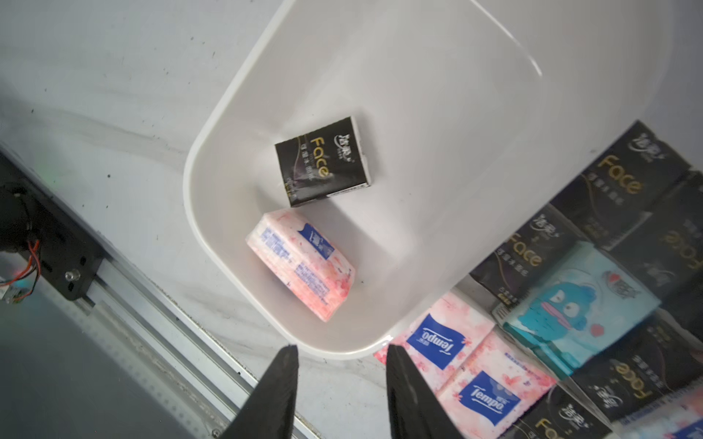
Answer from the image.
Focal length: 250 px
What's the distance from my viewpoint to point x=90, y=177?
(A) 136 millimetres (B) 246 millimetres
B
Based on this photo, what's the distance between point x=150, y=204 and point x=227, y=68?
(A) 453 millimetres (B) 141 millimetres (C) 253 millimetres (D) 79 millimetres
B
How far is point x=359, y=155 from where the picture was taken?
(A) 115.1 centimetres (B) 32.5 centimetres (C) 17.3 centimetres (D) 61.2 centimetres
C
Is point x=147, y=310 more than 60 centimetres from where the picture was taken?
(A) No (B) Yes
A
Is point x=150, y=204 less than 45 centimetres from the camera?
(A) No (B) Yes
B
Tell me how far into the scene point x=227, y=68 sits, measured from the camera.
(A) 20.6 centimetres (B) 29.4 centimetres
A
